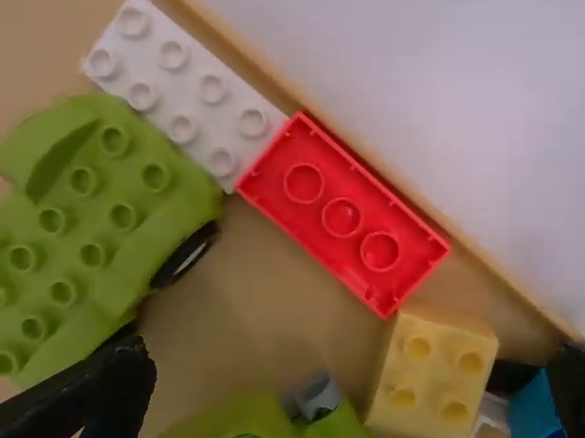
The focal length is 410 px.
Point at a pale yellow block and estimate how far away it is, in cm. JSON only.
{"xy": [439, 353], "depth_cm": 12.8}
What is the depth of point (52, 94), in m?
0.143
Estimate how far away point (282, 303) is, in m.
0.150
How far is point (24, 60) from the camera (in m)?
0.143
